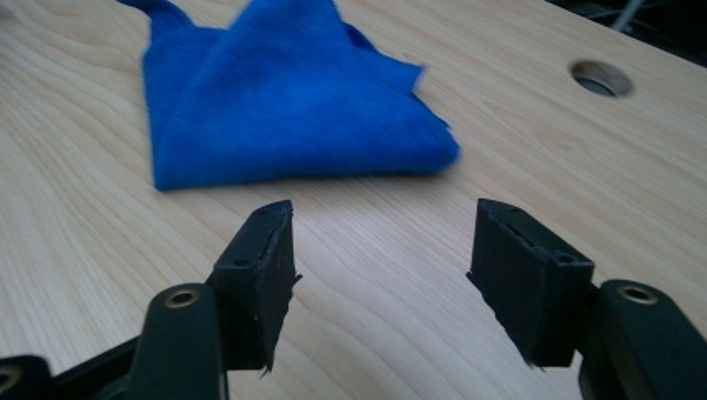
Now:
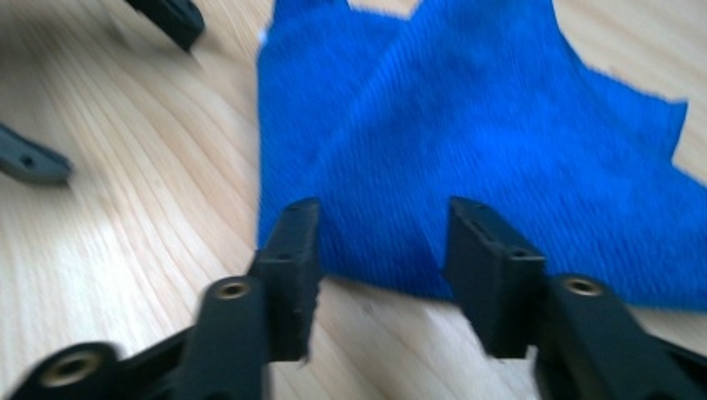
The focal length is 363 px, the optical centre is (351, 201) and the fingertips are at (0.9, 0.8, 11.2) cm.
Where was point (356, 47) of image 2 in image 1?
[198, 49]
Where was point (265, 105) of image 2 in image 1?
[149, 94]
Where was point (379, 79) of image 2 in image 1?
[209, 61]
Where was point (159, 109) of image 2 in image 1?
[77, 109]
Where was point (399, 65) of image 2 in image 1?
[222, 52]
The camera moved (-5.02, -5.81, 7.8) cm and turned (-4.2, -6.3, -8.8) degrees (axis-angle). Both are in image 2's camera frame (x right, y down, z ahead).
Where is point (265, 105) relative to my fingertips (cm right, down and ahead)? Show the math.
Match in image 1: (149, 94)
Lens distortion: small
With the camera's turn undone = (149, 94) rotated by (4.2, 6.3, 8.8) degrees = (214, 44)
Disparity in y = 44 − 105 = -61 px
Pixels from centre = 44 − 201 = -157 px
Depth = (focal length × move down − pixels from centre × move ahead) ÷ disparity = (363 × (-5.81) − (-157) × 7.8) ÷ (-61) = (-2109.03 − (-1224.6)) ÷ (-61) = -884.43 ÷ (-61) = 14.5 cm
Right of the camera = (x − centre x) × depth ÷ focal length = (265 − 351) × 14.5 ÷ 363 = -3.4 cm
Down from the camera = (y − centre y) × depth ÷ focal length = (105 − 201) × 14.5 ÷ 363 = -3.8 cm
From the fingertips = (right, down, depth) − fingertips = (-3.4, -3.8, 14.5) − (0.9, 0.8, 11.2) = (-4.3, -4.6, 3.3) cm
Between the fingers? no
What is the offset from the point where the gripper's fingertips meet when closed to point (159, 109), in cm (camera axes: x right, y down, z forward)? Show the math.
Match in image 1: (77, 109)
Lens distortion: small
With the camera's turn undone = (77, 109) rotated by (4.2, 6.3, 8.8) degrees = (147, 51)
Disparity in y = 51 − 109 = -58 px
Pixels from centre = 51 − 201 = -150 px
Depth = (focal length × move down − pixels from centre × move ahead) ÷ disparity = (363 × (-5.81) − (-150) × 7.8) ÷ (-58) = (-2109.03 − (-1170)) ÷ (-58) = -939.03 ÷ (-58) = 16.2 cm
Right of the camera = (x − centre x) × depth ÷ focal length = (159 − 351) × 16.2 ÷ 363 = -8.6 cm
Down from the camera = (y − centre y) × depth ÷ focal length = (109 − 201) × 16.2 ÷ 363 = -4.1 cm
From the fingertips = (right, down, depth) − fingertips = (-8.6, -4.1, 16.2) − (0.9, 0.8, 11.2) = (-9.5, -4.9, 5.0) cm
Between the fingers? no
